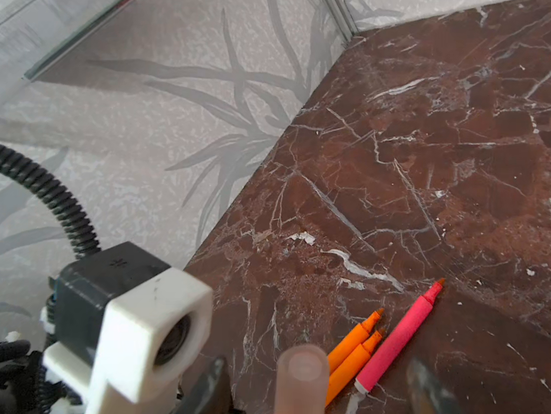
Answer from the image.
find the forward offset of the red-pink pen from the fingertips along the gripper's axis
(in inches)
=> Close to 5.9 inches.
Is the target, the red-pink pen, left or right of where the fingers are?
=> right
